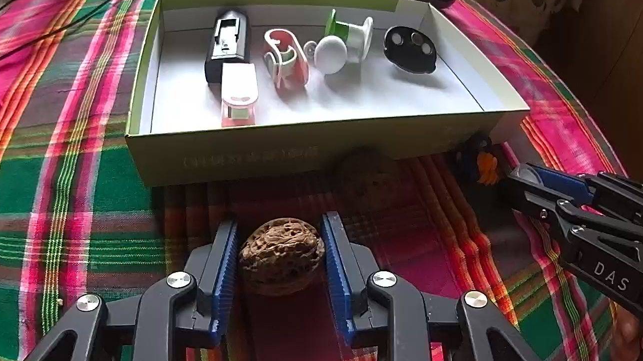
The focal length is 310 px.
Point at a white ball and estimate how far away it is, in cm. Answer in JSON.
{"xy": [330, 55], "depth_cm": 19.1}
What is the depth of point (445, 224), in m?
0.14
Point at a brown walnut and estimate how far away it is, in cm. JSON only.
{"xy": [281, 264], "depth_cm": 9.4}
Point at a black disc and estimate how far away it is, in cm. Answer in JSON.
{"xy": [409, 48], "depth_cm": 21.2}
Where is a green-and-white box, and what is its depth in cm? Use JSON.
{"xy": [305, 147], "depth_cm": 13.2}
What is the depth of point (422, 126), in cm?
14.1
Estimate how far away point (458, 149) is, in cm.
16.5
